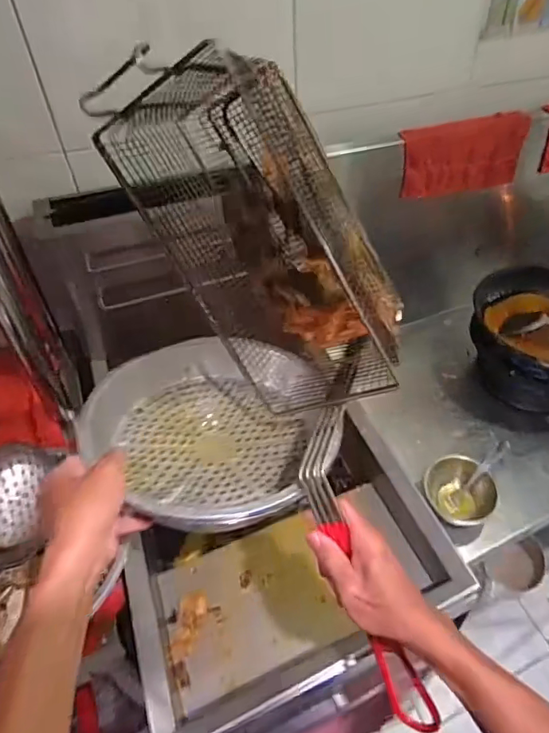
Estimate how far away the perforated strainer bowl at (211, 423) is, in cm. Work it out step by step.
Endpoints: (75, 428), (313, 428)
True size ≈ 26.4 cm
Apparent size = 313 - 75 = 238 px
Focal length ≈ 500 px
Depth = focal length · true size / apparent size = 500 · 26.4 / 238 = 55.5 cm
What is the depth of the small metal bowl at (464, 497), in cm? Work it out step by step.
Endpoints: (423, 491), (497, 491)
True size ≈ 13.6 cm
Apparent size = 497 - 423 = 74 px
Depth = focal length · true size / apparent size = 500 · 13.6 / 74 = 91.9 cm
